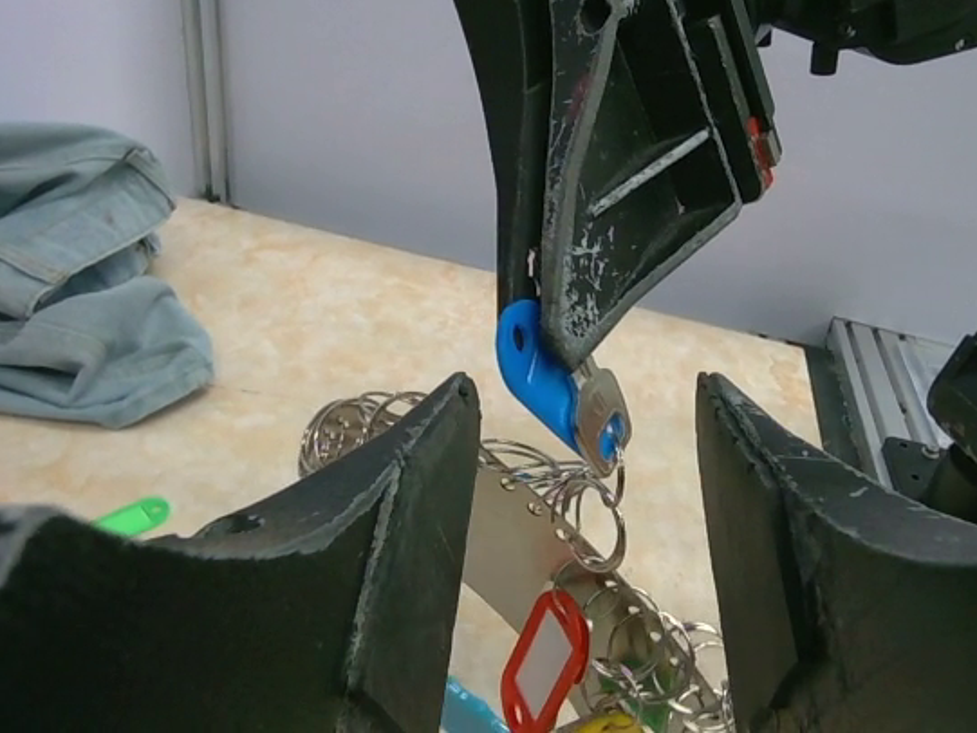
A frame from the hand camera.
**Question:** A rope from the camera is just long enough to reach the silver key at (604, 421). Would it reach the green tag at (138, 517) too?
**Answer:** no

**Question:** A point one quarter of the way from the green tag at (138, 517) toward the silver key at (604, 421) lies on which side of the green tag at (138, 517), left or right?
**Answer:** right

**Question:** With columns numbered from the left edge, is the column shift that would bring the green tag at (138, 517) to the centre positive or negative?
**Answer:** positive

